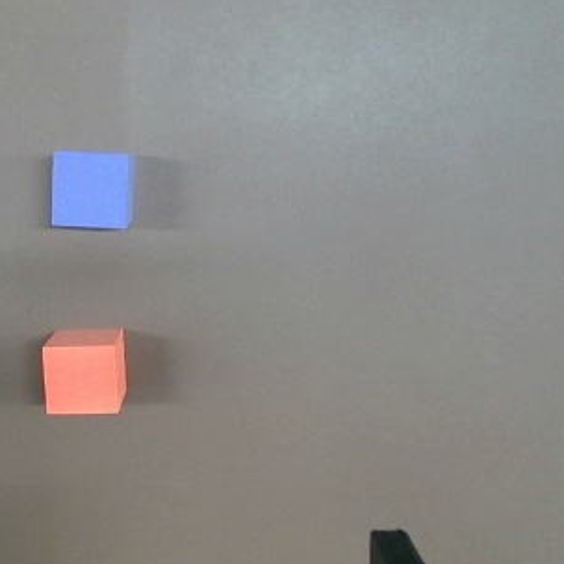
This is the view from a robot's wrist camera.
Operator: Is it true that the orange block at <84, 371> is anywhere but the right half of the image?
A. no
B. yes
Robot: B.
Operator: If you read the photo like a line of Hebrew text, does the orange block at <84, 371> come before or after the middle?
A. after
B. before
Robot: A.
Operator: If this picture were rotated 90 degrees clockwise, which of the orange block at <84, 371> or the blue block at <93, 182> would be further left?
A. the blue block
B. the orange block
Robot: B.
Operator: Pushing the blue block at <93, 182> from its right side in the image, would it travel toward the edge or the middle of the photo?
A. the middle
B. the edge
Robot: B.
